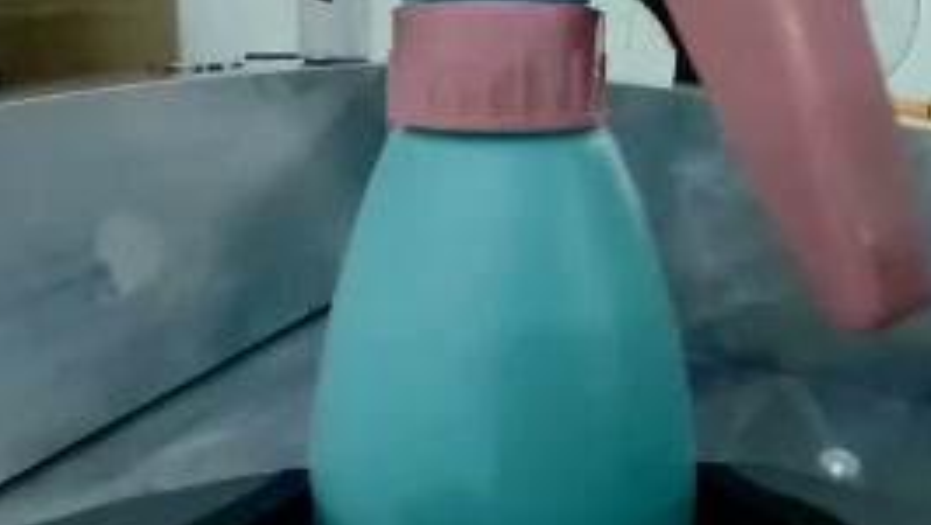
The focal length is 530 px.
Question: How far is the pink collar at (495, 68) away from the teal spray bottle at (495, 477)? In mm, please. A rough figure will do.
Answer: 49

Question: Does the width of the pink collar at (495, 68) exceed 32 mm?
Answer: No

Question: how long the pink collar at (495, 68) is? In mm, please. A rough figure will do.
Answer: 26

